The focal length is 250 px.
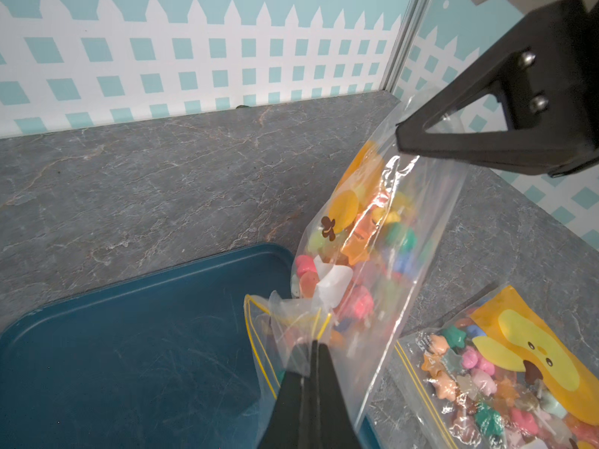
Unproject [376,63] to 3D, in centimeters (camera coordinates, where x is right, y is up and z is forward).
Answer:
(21.1, 40.9, 66.4)

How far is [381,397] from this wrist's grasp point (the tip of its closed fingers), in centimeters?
19.7

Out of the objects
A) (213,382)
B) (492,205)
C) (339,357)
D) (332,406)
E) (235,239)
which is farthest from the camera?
(492,205)

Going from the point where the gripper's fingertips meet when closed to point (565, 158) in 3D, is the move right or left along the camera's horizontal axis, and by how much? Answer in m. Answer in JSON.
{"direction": "right", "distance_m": 0.115}

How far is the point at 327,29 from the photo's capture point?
53.3 centimetres

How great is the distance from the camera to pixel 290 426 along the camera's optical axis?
0.201 feet

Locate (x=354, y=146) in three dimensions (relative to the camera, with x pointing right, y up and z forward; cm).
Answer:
(11.1, 14.7, 49.4)

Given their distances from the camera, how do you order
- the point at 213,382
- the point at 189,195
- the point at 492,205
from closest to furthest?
the point at 213,382 < the point at 189,195 < the point at 492,205

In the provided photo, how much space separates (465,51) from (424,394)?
64.9 centimetres

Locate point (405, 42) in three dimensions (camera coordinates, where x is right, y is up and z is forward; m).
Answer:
(0.276, 0.446, 0.632)

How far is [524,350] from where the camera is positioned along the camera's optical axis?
265 millimetres

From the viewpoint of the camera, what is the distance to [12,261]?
266 mm

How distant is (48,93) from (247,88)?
318mm

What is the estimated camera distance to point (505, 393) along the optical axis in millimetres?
245

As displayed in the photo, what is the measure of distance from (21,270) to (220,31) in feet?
1.40

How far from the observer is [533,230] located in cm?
43.1

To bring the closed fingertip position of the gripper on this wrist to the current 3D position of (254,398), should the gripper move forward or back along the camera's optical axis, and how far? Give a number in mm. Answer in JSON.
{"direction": "forward", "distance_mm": 127}

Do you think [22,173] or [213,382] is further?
[22,173]

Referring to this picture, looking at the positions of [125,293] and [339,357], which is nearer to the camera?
[339,357]

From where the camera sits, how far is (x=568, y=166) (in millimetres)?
111

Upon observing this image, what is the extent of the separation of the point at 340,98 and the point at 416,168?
21.08 inches

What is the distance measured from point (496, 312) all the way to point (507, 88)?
26.1 centimetres

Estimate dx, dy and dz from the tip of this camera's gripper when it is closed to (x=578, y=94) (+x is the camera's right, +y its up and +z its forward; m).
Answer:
(0.119, 0.101, 0.008)

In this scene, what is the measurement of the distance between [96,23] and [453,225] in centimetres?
60.8

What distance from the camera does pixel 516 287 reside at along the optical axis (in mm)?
349

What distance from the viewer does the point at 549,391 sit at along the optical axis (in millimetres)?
245
